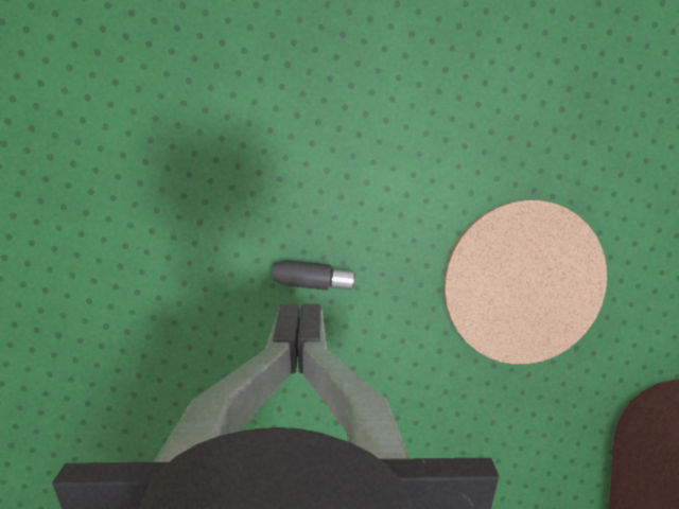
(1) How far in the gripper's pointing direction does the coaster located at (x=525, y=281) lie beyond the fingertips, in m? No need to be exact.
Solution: 0.06 m
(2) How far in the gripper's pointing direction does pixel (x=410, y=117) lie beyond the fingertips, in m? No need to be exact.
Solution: 0.09 m
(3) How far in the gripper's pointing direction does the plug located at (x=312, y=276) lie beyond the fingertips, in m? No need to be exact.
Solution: 0.05 m
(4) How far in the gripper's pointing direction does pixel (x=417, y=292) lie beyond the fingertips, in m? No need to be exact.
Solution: 0.06 m
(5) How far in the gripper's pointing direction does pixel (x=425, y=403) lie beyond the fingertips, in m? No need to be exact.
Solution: 0.04 m
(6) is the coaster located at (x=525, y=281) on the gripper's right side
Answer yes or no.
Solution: yes
